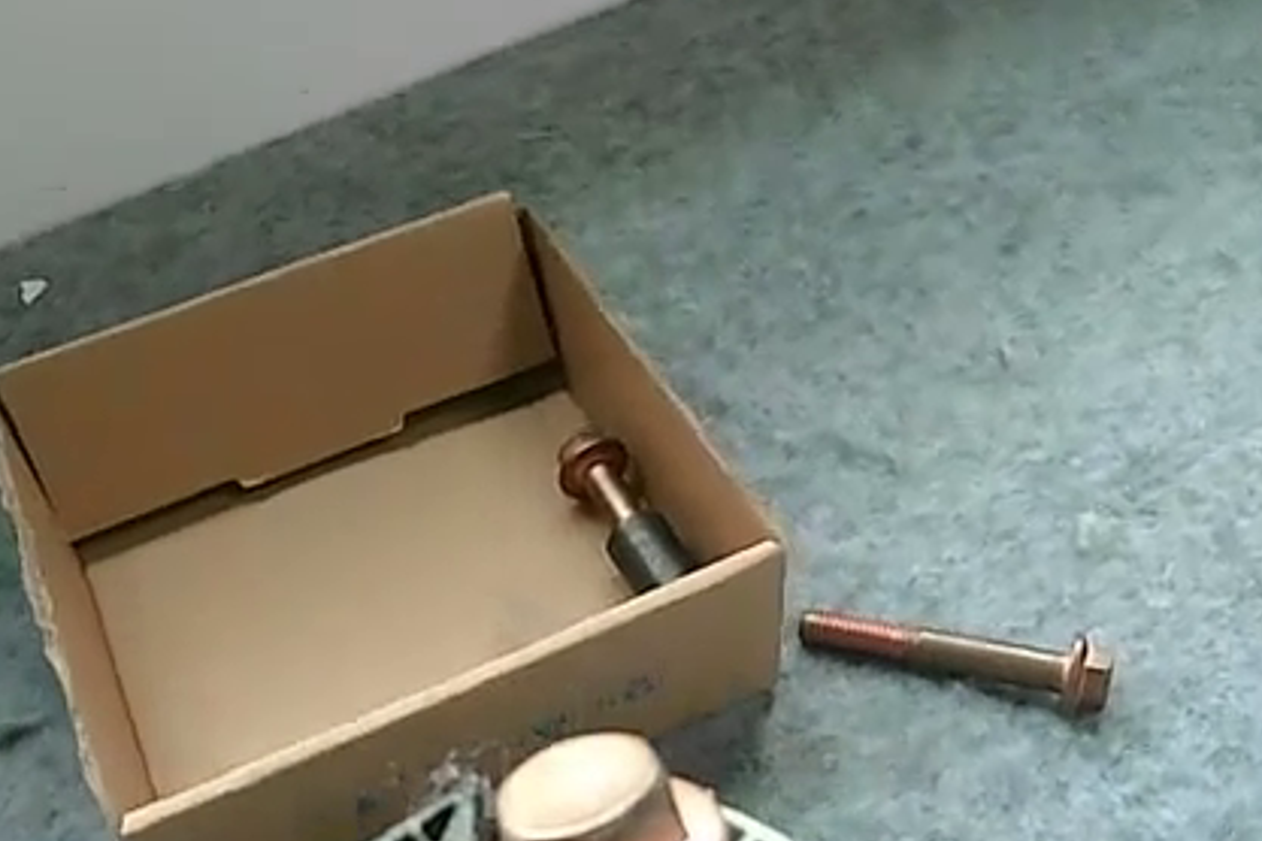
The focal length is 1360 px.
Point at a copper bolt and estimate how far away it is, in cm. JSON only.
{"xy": [1072, 673], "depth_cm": 31.9}
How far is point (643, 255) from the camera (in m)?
0.446
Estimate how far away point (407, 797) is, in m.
0.301
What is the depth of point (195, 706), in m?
0.348
